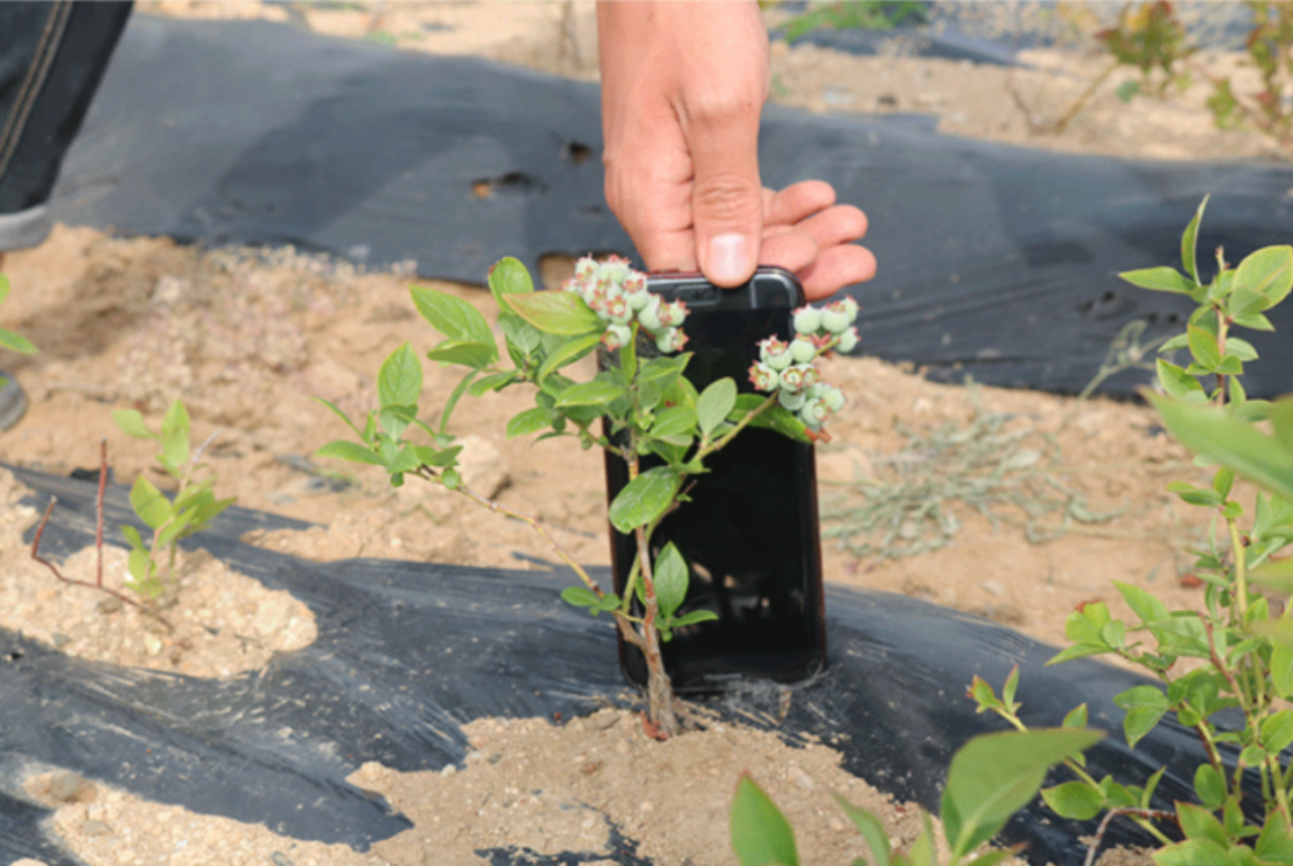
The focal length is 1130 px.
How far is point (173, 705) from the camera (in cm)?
46.2
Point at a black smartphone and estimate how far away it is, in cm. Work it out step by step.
Pixel: (739, 511)
Endpoints: (732, 291), (739, 676)
Size in pixels = √((739 − 732)² + (676 − 291)²) = 385 px
Actual size ≈ 15.6 cm
Distance = focal length × actual size / size in pixels = 1130 × 15.6 / 385 = 45.8 cm
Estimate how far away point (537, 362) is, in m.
0.365
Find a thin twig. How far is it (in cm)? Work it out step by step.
Pixel: (101, 511)
Endpoints: (97, 585), (105, 437)
Size in pixels = √((105 − 97)² + (585 − 437)²) = 148 px
Actual size ≈ 6.4 cm
Distance = focal length × actual size / size in pixels = 1130 × 6.4 / 148 = 48.9 cm
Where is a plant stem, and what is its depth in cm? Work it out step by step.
Pixel: (652, 648)
Endpoints: (640, 527), (665, 737)
Size in pixels = √((665 − 640)² + (737 − 527)²) = 211 px
Actual size ≈ 8.1 cm
Distance = focal length × actual size / size in pixels = 1130 × 8.1 / 211 = 43.4 cm
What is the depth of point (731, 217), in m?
0.470
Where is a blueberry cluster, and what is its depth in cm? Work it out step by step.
Pixel: (800, 359)
Endpoints: (784, 407), (846, 298)
Size in pixels = √((846 − 784)² + (407 − 298)²) = 125 px
Actual size ≈ 3.8 cm
Distance = focal length × actual size / size in pixels = 1130 × 3.8 / 125 = 34.4 cm
